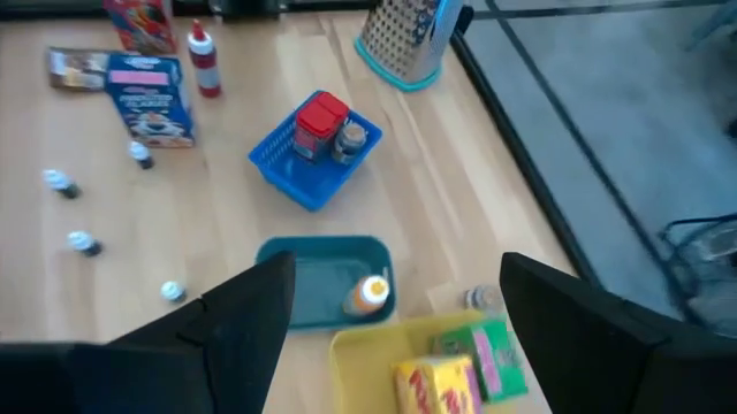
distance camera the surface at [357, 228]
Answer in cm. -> 51.7 cm.
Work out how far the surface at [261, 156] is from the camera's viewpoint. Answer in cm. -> 49.1 cm.
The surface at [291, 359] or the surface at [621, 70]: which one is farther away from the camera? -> The surface at [621, 70].
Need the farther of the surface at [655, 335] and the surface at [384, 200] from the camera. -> The surface at [384, 200].
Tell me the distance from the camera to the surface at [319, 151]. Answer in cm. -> 51.1 cm.
